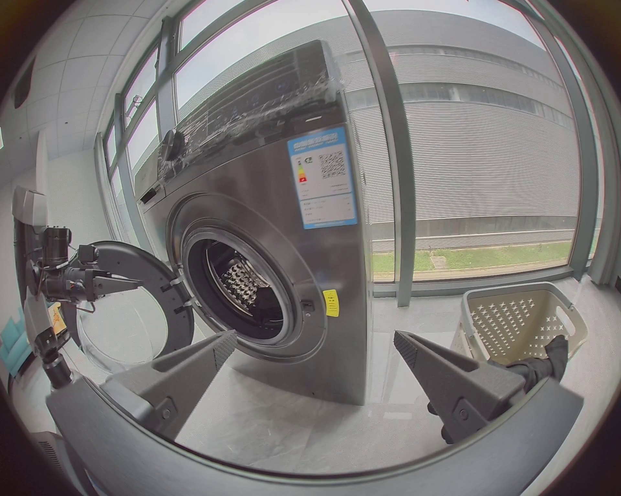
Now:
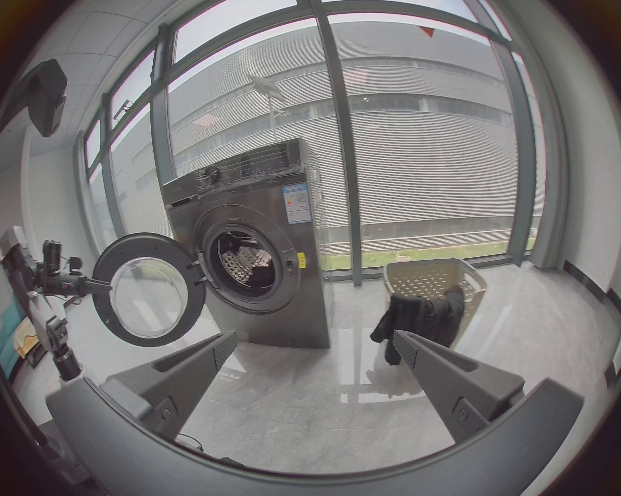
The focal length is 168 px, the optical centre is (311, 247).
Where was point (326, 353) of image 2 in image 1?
[358, 411]
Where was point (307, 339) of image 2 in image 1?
[333, 394]
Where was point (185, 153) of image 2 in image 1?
hidden
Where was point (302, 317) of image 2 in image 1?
[327, 375]
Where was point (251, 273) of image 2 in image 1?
[255, 298]
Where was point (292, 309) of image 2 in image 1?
[312, 364]
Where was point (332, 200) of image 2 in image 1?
[375, 190]
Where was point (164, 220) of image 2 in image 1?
hidden
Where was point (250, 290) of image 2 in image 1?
[254, 322]
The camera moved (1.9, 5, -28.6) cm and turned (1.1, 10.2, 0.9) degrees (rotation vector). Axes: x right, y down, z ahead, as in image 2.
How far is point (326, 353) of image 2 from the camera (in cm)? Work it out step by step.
Same point in image 1: (358, 411)
Lens distortion: too large to triangulate
Depth by eye ~ 70.1 cm
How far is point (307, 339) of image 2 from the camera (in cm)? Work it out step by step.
Same point in image 1: (333, 394)
Lens distortion: too large to triangulate
Depth by eye ~ 69.9 cm
